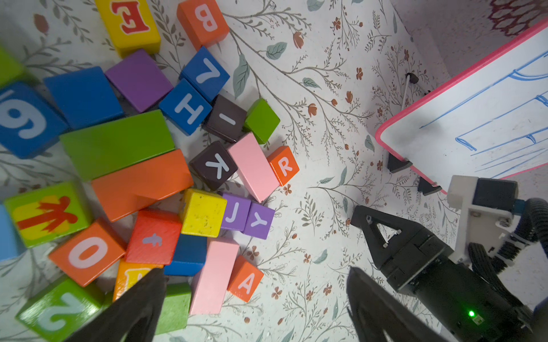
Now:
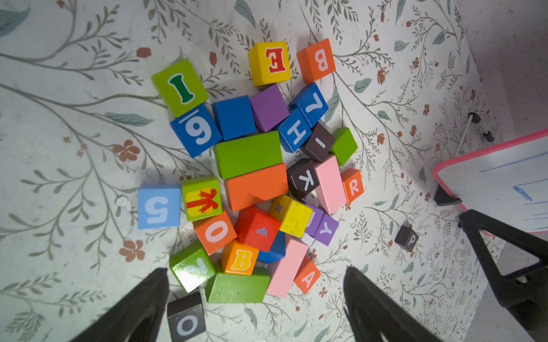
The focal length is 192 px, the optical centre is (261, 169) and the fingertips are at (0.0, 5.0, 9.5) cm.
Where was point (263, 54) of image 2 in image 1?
[108, 9]
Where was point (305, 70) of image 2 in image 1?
[189, 33]
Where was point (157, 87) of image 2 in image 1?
out of view
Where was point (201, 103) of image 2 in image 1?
[14, 79]
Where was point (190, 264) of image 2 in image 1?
[50, 305]
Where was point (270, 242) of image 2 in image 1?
[170, 251]
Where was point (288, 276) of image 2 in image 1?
[220, 285]
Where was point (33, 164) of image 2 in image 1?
out of view
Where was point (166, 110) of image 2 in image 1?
out of view
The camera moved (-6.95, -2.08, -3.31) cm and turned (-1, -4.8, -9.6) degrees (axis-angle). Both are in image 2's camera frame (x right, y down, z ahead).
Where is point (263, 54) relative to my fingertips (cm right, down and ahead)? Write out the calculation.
In image 1: (108, 9)
Lens distortion: small
Without the rotation = (108, 9) rotated by (1, 4.8, 9.6) degrees = (158, -9)
Shift in x = 158 − 263 = -105 px
Pixels from centre = 158 − 261 = -103 px
Depth = (focal length × move right − pixels from centre × move ahead) ÷ shift = (192 × (-6.95) − (-103) × (-3.31)) ÷ (-105) = (-1334.4 − 340.93) ÷ (-105) = -1675.33 ÷ (-105) = 16.0 cm
Right of the camera ≈ 0.3 cm
Down from the camera ≈ -9.0 cm
From the fingertips = (right, down, depth) − fingertips = (0.3, -9.0, 16.0) − (0.0, 5.0, 9.5) = (0.3, -14.0, 6.5) cm
If I closed now, would that point be between the fingertips? no
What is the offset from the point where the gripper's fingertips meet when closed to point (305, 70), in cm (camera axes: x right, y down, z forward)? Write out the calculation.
In image 1: (189, 33)
Lens distortion: small
Without the rotation = (189, 33) rotated by (1, 4.8, 9.6) degrees = (229, 22)
Shift in x = 229 − 305 = -76 px
Pixels from centre = 229 − 261 = -32 px
Depth = (focal length × move right − pixels from centre × move ahead) ÷ shift = (192 × (-6.95) − (-32) × (-3.31)) ÷ (-76) = (-1334.4 − 105.92) ÷ (-76) = -1440.32 ÷ (-76) = 19.0 cm
Right of the camera ≈ 4.4 cm
Down from the camera ≈ -9.2 cm
From the fingertips = (right, down, depth) − fingertips = (4.4, -9.2, 19.0) − (0.0, 5.0, 9.5) = (4.4, -14.2, 9.5) cm
If I closed now, would that point be between the fingertips? no
